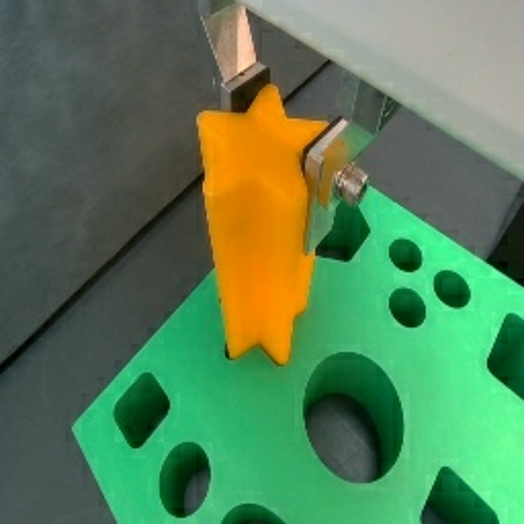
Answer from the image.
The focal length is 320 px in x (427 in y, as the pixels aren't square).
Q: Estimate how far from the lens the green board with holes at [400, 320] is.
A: 0.216m
